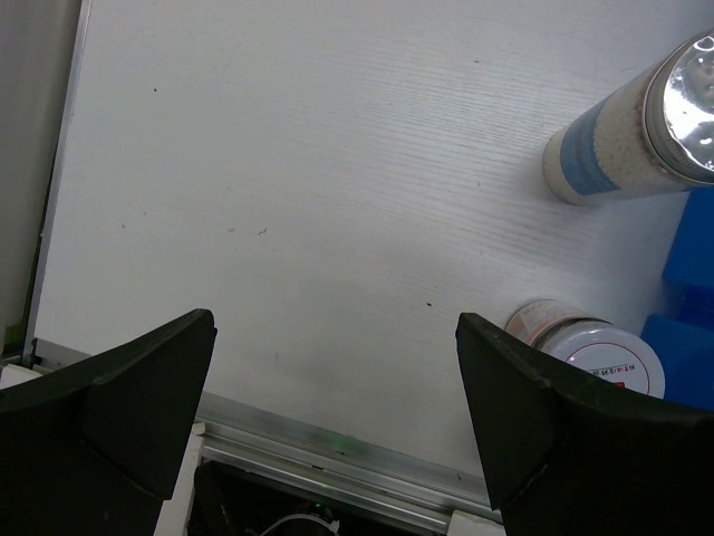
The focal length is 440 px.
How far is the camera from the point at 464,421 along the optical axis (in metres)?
0.33

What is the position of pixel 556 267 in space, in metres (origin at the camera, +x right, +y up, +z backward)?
(0.148, 0.003, -0.311)

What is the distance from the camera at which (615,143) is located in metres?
0.20

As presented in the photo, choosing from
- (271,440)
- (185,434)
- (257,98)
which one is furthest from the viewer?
(271,440)

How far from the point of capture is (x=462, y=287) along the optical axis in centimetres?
32.2

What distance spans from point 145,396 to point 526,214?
281mm

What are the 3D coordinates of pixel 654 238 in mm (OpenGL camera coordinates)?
(212, 23, -300)

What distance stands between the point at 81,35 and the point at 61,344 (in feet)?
0.85

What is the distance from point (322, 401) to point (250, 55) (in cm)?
27.2

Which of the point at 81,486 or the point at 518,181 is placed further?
the point at 518,181

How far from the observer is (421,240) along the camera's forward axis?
1.061 ft

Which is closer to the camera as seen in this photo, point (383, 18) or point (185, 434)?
point (185, 434)

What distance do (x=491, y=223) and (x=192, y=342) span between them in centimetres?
24.3

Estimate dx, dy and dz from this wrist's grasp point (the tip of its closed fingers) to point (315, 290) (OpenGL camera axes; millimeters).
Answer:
(-20, 2, -189)

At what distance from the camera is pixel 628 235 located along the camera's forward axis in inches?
11.91

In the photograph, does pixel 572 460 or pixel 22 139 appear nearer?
pixel 572 460

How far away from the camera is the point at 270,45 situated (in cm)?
32.8

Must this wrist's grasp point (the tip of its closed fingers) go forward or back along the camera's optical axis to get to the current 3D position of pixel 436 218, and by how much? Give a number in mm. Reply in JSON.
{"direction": "forward", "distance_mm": 171}

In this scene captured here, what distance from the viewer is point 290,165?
33.3cm

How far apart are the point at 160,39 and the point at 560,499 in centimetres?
39.2

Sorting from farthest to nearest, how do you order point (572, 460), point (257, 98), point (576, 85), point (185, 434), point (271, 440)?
point (271, 440), point (257, 98), point (576, 85), point (185, 434), point (572, 460)

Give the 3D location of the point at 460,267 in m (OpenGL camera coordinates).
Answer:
(0.082, 0.003, -0.321)

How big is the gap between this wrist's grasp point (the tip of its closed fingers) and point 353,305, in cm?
18.6

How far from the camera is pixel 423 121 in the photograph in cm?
31.6

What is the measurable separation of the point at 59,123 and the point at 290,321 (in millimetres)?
267

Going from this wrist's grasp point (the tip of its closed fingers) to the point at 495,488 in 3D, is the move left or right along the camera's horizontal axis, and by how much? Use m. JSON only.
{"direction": "right", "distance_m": 0.043}

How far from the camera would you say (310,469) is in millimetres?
363
